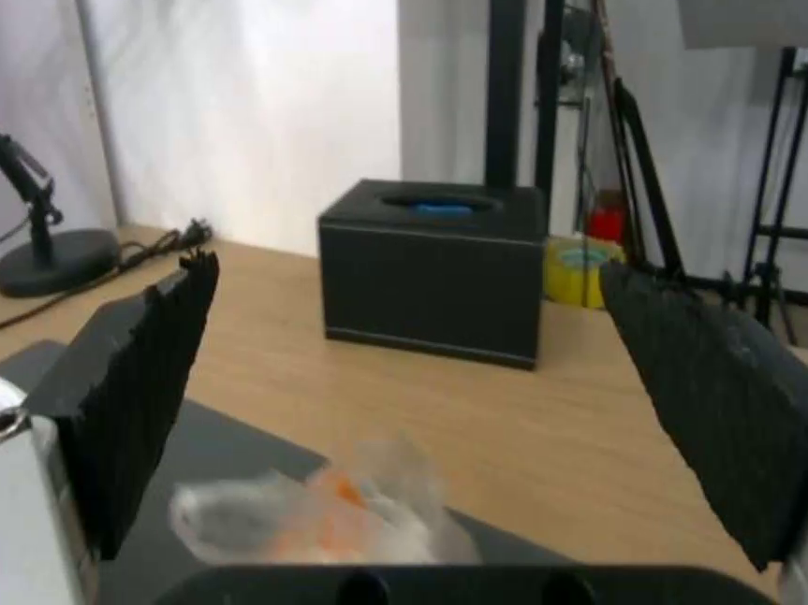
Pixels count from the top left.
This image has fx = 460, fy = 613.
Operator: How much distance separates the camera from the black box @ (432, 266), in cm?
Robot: 39.9
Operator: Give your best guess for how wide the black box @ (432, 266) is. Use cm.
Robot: 19.8
